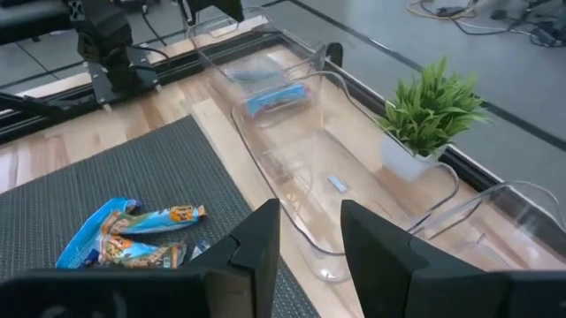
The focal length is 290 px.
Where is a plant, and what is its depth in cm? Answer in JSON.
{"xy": [433, 110], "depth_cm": 32.8}
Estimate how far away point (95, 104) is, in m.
0.573
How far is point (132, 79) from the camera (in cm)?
58.1
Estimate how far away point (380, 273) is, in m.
0.072
